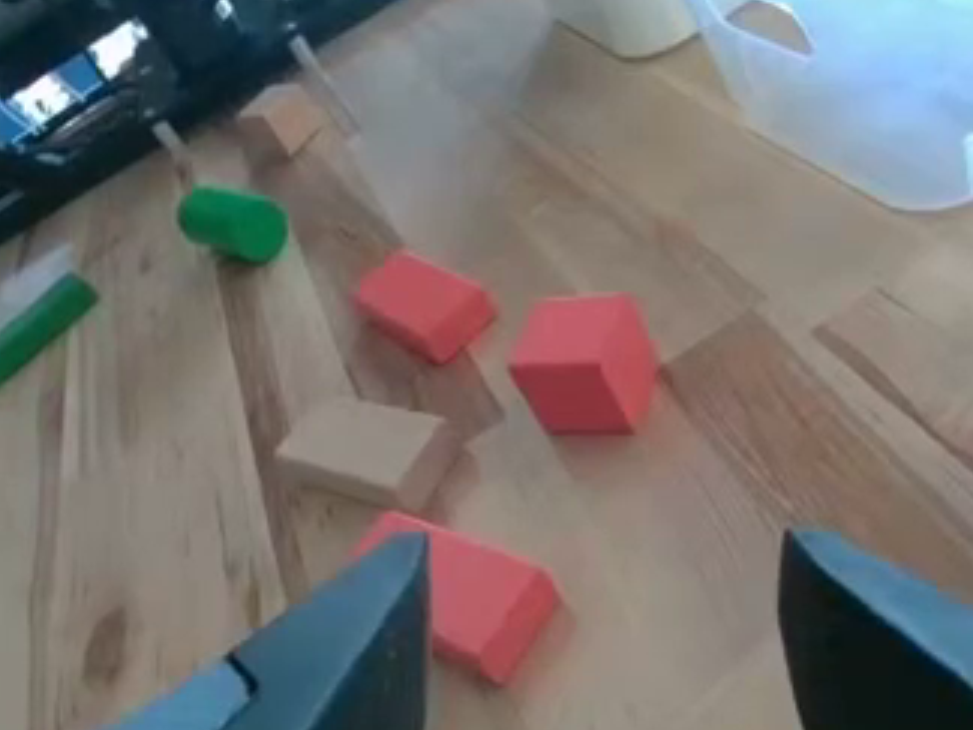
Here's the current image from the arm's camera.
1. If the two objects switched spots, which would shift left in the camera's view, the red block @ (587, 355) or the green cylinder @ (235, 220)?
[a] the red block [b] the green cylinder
[a]
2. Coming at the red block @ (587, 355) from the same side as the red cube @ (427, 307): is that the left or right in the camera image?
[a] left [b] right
[a]
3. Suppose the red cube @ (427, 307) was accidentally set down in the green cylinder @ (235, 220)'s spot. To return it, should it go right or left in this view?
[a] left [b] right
[b]
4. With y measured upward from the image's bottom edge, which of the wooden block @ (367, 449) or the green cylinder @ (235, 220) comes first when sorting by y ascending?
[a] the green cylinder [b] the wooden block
[b]
